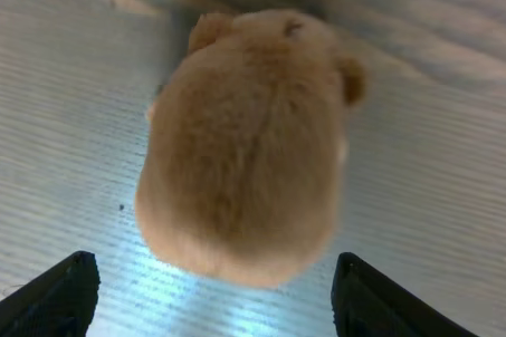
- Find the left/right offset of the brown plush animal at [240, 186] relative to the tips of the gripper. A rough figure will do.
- 1 cm right
